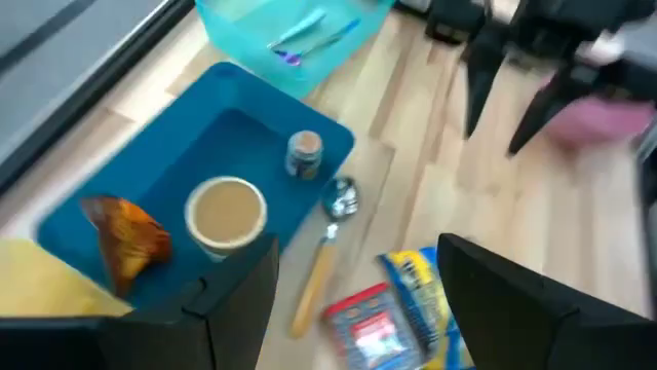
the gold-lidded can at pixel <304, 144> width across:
1.5 inches
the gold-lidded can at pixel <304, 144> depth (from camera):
14.0 inches
